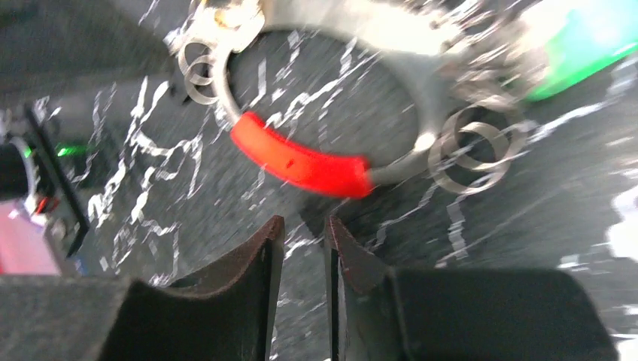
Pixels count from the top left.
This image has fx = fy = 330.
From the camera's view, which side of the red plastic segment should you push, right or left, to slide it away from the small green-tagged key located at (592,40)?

Right.

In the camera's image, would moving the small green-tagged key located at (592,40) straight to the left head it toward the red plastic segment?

Yes.

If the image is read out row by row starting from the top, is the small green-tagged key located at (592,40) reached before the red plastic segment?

Yes.

